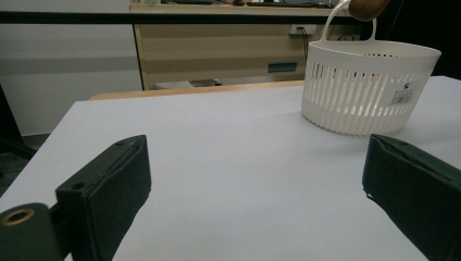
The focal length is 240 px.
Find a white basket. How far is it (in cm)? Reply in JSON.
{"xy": [366, 75], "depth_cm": 26.0}
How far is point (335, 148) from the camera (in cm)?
27.6
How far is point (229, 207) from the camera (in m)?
0.19
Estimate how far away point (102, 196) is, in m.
0.06
